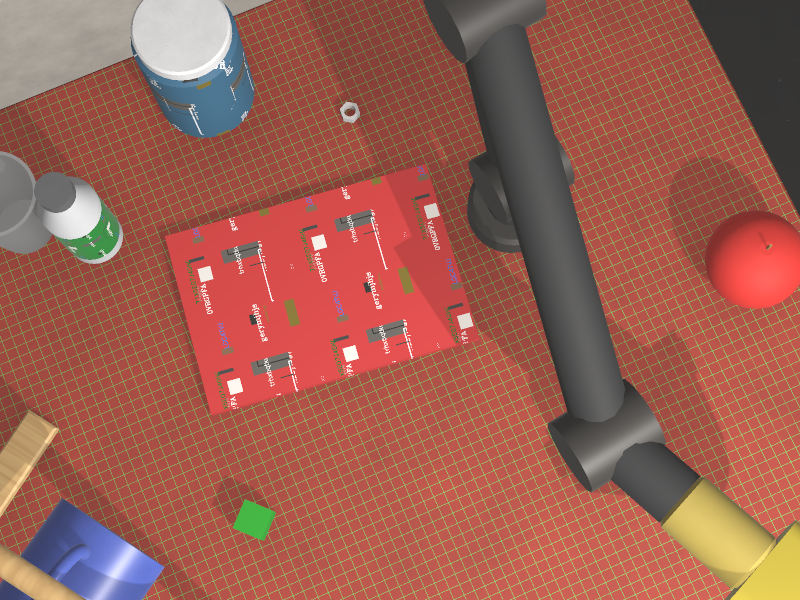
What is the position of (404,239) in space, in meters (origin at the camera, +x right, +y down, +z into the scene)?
(0.004, -0.053, 1.158)

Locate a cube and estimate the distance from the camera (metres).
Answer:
[254,520], 1.092 metres

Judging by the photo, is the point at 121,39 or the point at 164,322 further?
the point at 121,39

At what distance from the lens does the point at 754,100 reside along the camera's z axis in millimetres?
1967

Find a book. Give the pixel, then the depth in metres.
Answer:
(320,289), 1.149 metres

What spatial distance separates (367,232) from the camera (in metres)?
1.160

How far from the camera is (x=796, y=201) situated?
6.345 feet

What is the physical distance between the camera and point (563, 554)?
1.111m

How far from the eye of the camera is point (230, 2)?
155.1cm

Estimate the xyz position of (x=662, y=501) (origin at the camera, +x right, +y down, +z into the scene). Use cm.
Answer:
(18.7, 14.3, 93.3)

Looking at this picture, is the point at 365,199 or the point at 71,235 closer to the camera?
the point at 71,235

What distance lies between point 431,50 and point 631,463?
459mm

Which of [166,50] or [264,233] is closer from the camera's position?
[166,50]

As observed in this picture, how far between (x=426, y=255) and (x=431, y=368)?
100 millimetres

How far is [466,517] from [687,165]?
1.225 feet

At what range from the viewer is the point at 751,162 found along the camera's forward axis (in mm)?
1183

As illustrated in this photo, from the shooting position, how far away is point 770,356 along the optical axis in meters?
1.146

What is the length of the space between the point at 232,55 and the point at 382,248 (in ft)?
0.705

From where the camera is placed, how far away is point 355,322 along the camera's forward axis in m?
1.143
